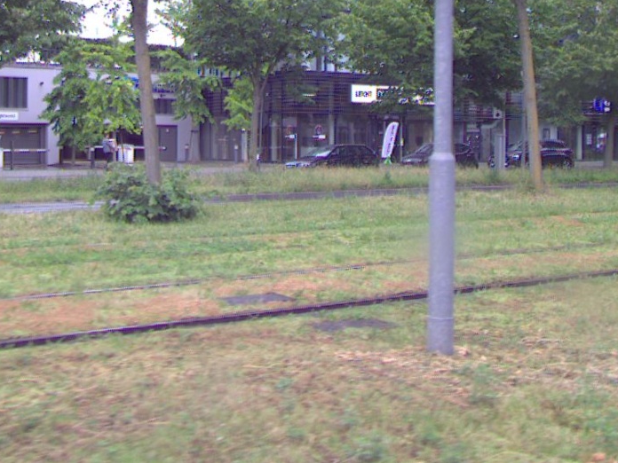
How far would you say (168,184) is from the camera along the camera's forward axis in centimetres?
1446

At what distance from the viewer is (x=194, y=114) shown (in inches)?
2016

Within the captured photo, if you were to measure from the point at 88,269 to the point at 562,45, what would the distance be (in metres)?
35.7

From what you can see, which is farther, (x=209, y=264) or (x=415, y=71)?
(x=415, y=71)

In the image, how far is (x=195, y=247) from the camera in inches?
376

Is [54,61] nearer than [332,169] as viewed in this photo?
No

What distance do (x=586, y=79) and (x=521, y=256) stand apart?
34.1 metres

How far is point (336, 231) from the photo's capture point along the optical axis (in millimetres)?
11649

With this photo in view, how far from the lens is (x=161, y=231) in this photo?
11.1m

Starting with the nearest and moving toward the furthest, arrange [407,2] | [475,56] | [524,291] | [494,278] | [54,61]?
[524,291], [494,278], [407,2], [475,56], [54,61]

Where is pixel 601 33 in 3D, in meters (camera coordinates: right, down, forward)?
(12.94, -8.58, 40.19)

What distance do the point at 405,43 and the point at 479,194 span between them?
53.4 feet

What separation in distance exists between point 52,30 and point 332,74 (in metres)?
28.1

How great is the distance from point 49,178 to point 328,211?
1186cm

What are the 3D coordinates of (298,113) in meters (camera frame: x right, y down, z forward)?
(-0.66, -6.89, 53.11)

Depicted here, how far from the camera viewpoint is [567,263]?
9779 millimetres

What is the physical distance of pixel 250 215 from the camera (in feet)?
46.0

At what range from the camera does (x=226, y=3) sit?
96.3ft

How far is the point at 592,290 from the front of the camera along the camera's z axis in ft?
25.9

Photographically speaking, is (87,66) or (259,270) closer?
(259,270)

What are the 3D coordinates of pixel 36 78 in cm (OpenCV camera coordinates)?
(-1593, -854, 4921)

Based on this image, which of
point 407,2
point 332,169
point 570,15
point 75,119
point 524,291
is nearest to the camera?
point 524,291

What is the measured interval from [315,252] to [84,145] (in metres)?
47.7
